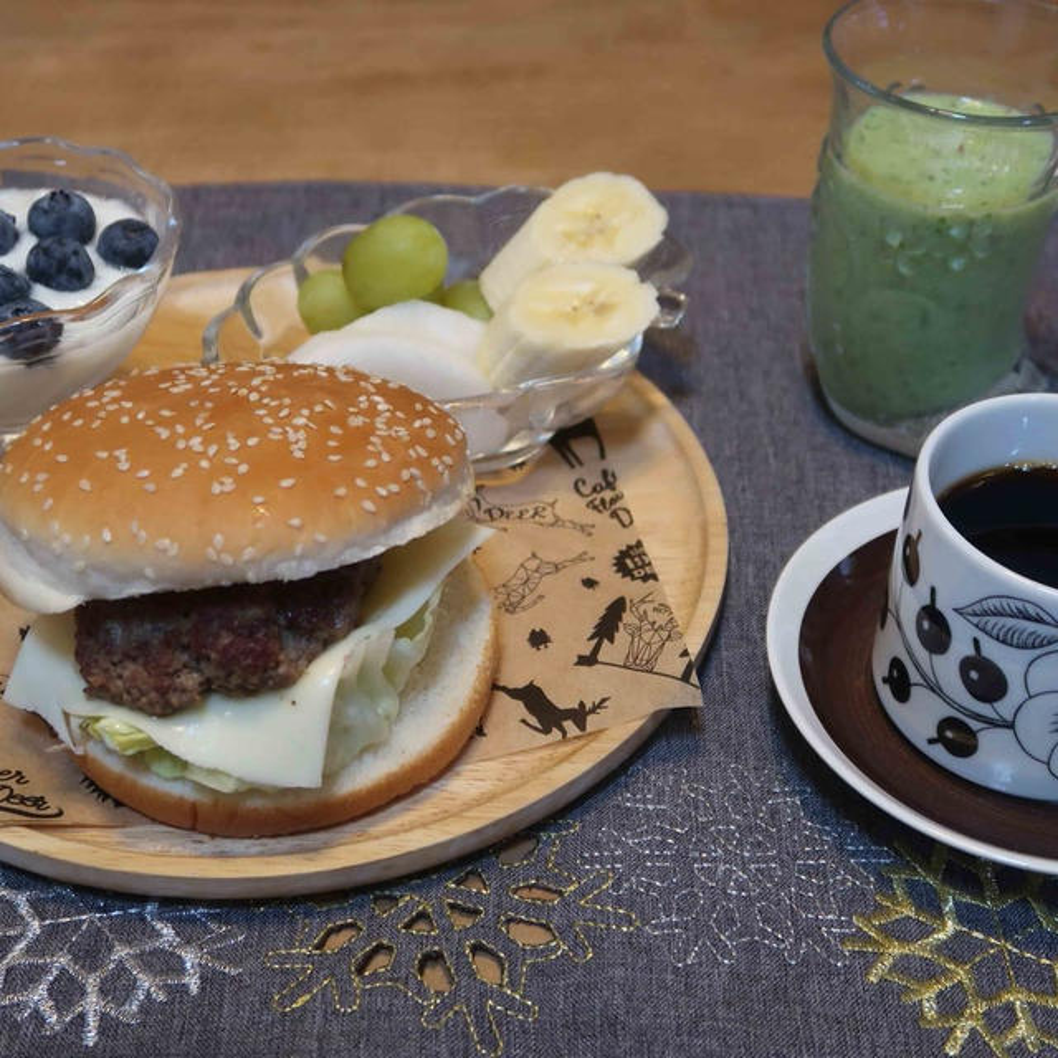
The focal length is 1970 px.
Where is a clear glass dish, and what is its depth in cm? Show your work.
Position in the image: (470, 253)
Edge pixels: (235, 296), (671, 326)
Span in the image = sqrt((671 - 235)^2 + (326 - 296)^2) = 437 px
Real span: about 12.9 cm
Depth = focal length * real span / span in the image = 1970 * 12.9 / 437 = 58.2 cm
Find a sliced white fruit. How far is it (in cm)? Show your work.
Position in the image: (407, 349)
Edge pixels: (301, 344), (473, 354)
Span in the image = sqrt((473 - 301)^2 + (354 - 344)^2) = 172 px
Real span: about 4.6 cm
Depth = focal length * real span / span in the image = 1970 * 4.6 / 172 = 52.7 cm
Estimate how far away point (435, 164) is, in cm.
70.9
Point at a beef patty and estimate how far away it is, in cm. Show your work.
Position in the image: (214, 638)
Edge pixels: (78, 665), (359, 605)
Span in the image = sqrt((359 - 78)^2 + (665 - 605)^2) = 287 px
Real span: about 6.3 cm
Depth = focal length * real span / span in the image = 1970 * 6.3 / 287 = 43.2 cm
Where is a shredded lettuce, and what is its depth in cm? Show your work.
Position in the image: (349, 710)
Edge pixels: (121, 752), (428, 643)
Span in the image = sqrt((428 - 121)^2 + (752 - 643)^2) = 326 px
Real span: about 7.4 cm
Depth = focal length * real span / span in the image = 1970 * 7.4 / 326 = 44.7 cm
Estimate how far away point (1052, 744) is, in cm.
42.4
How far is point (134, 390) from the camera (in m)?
0.462
